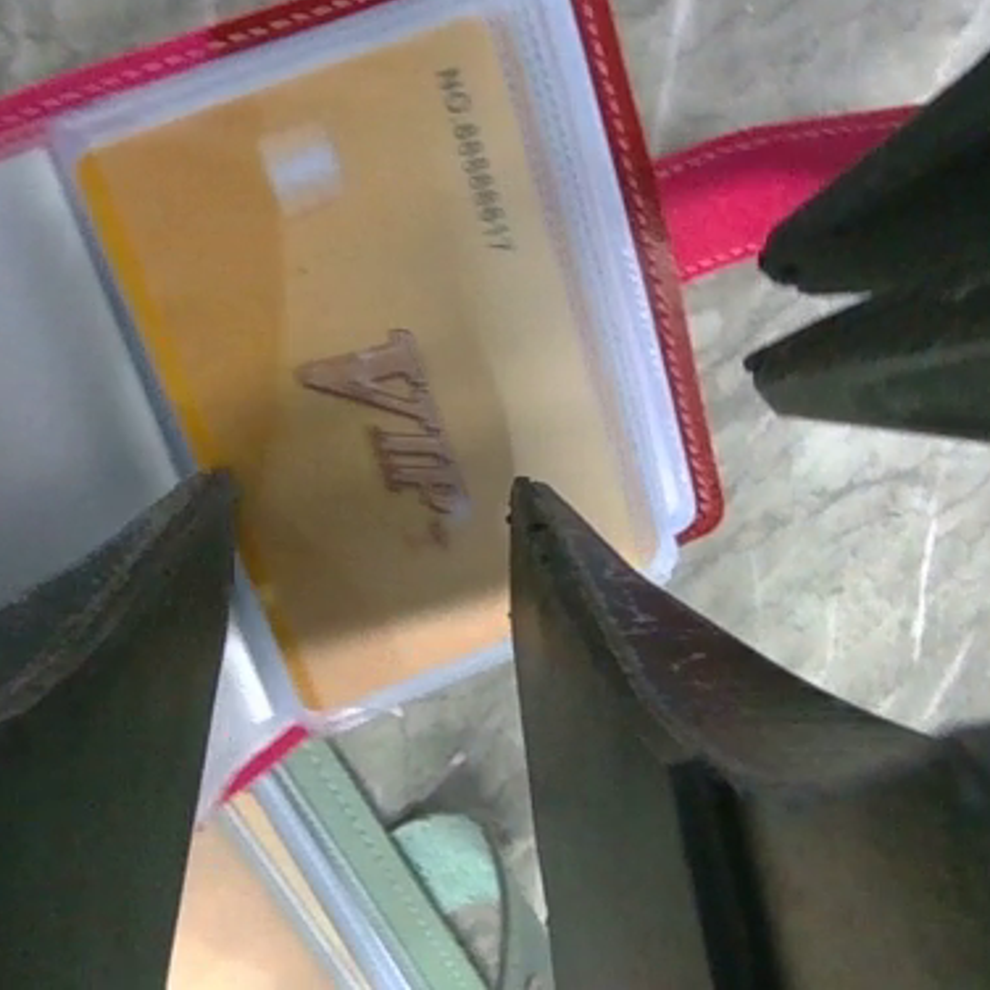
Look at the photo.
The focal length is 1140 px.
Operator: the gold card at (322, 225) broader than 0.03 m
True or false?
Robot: True
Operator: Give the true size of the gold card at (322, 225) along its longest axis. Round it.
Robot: 0.09 m
